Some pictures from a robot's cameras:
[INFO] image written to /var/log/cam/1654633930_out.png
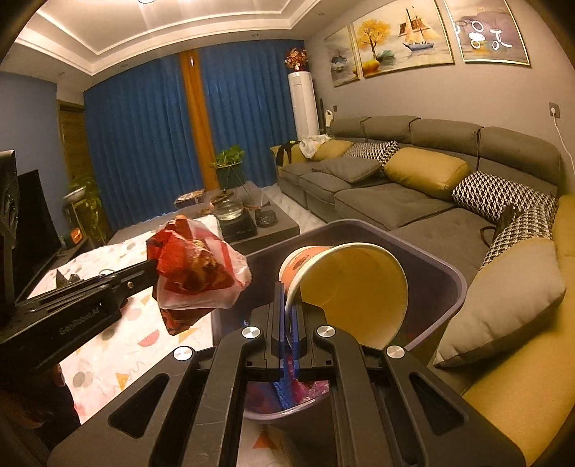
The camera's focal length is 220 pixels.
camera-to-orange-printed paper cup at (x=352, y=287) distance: 0.14 m.
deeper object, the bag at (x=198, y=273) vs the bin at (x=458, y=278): The bin.
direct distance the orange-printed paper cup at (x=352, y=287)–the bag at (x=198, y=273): 0.10 m.
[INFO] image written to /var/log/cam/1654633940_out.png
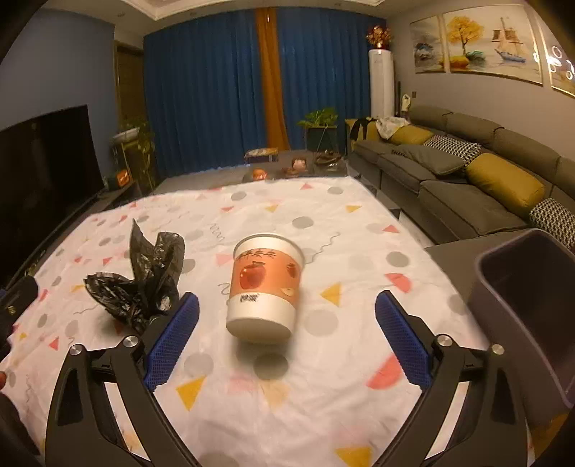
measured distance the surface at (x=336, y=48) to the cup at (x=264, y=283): 3.38 m.
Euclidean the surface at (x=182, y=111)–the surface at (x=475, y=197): 3.31 m.
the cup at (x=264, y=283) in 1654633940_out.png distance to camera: 0.16 m.
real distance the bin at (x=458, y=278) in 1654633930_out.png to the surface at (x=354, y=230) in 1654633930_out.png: 0.18 m.
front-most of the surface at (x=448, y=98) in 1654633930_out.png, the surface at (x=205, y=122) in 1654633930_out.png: The surface at (x=448, y=98) in 1654633930_out.png.
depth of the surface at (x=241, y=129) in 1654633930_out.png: 2.89 m.
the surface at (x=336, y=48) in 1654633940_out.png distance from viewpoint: 2.20 m.
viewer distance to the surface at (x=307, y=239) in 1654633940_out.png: 0.30 m.
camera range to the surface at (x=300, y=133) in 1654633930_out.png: 3.00 m.
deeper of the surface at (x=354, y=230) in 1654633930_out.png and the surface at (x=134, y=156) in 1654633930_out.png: The surface at (x=134, y=156) in 1654633930_out.png.
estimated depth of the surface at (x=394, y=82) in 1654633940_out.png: 2.37 m.
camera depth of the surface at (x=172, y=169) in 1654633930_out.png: 2.76 m.
